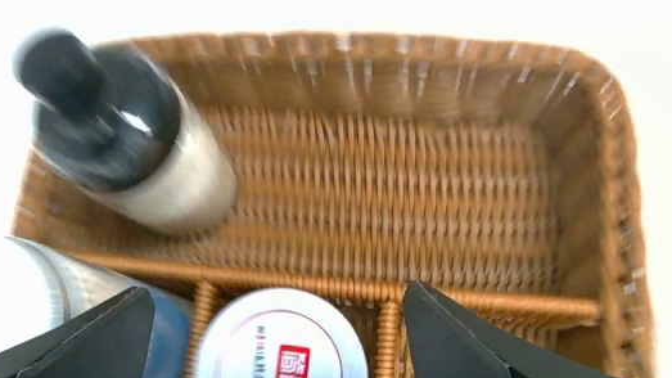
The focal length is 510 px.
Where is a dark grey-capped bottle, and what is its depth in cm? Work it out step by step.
Position in the image: (118, 130)
Edges: (76, 183), (170, 80)
Apparent size = sqrt((170 - 76)**2 + (183 - 80)**2) = 139 px
True size ~ 5.5 cm
Distance = focal length * true size / apparent size = 510 * 5.5 / 139 = 20.2 cm
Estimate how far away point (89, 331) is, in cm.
10.5
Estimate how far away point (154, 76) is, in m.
0.199
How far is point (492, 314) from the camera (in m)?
0.223
